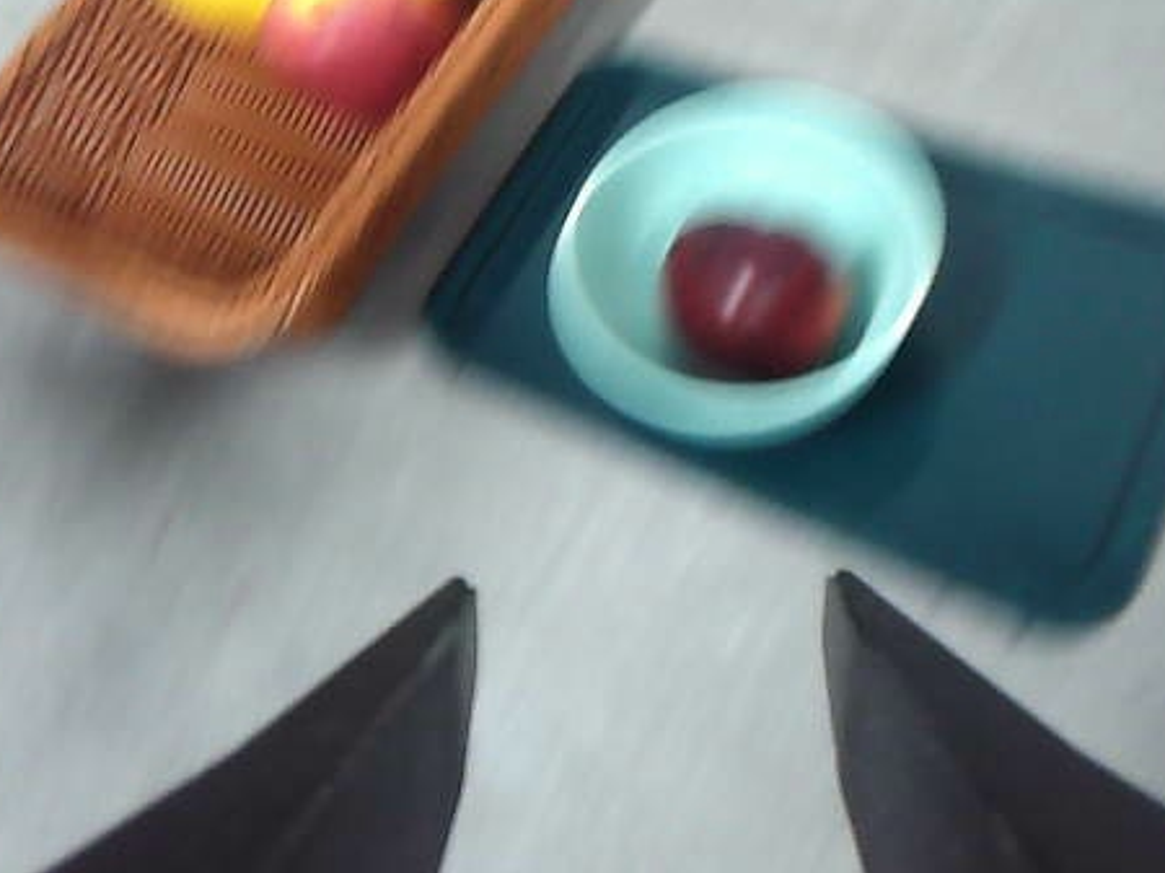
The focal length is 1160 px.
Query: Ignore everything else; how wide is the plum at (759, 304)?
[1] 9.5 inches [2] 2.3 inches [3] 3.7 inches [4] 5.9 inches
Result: [2]
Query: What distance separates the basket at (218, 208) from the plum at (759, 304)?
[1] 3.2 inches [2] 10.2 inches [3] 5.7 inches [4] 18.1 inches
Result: [2]
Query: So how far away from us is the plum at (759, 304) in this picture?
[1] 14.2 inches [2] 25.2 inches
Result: [1]
